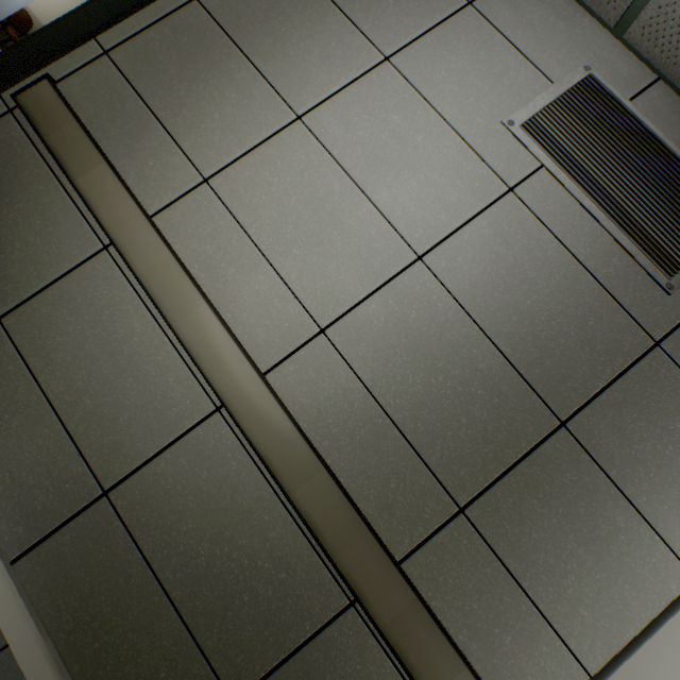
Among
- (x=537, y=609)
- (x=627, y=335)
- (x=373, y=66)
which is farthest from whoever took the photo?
(x=373, y=66)

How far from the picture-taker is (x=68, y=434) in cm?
126

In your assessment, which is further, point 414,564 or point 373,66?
point 373,66

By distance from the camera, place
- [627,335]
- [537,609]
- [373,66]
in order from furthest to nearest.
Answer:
[373,66]
[627,335]
[537,609]

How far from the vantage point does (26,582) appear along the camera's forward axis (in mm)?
1179

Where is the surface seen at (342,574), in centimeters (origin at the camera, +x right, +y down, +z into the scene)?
(1, 78, 113)

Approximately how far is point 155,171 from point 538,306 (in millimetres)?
1661

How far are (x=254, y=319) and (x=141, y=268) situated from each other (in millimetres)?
476

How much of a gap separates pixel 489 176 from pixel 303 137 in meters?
0.80

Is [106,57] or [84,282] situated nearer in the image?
[84,282]

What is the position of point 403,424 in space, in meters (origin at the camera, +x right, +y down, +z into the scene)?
(0.23, 0.31, 1.25)

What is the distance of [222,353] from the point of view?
4.12 feet

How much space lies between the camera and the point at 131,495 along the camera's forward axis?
4.01 ft

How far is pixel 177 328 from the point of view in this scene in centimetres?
127

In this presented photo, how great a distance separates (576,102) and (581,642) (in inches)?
81.1

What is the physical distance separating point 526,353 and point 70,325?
1766 mm

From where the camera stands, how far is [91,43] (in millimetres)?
1556

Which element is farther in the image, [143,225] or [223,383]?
[143,225]

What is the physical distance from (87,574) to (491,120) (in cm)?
234

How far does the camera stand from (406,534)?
1188mm

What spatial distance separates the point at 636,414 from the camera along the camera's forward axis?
1.25 metres

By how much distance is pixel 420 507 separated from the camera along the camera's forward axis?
1.20 metres

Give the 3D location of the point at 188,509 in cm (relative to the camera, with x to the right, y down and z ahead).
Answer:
(-54, 60, 121)
